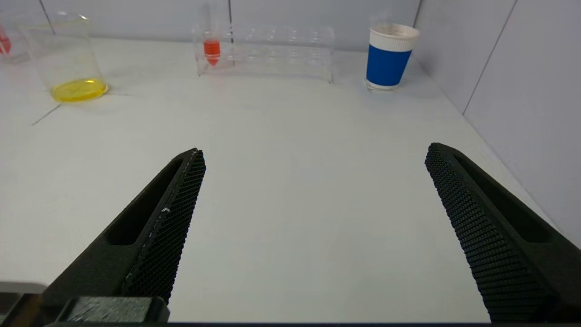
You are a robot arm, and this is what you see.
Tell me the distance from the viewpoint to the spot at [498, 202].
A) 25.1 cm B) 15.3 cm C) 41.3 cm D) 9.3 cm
D) 9.3 cm
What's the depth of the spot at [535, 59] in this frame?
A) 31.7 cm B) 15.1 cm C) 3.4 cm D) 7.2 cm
A) 31.7 cm
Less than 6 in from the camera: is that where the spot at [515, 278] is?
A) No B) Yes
B) Yes
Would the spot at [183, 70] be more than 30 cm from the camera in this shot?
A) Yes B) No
A) Yes
